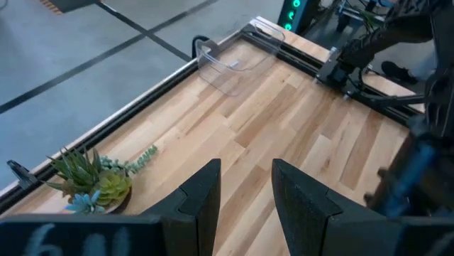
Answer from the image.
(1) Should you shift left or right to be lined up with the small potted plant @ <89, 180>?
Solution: Should be left.
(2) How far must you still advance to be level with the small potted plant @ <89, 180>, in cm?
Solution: It's 24.2 centimetres.
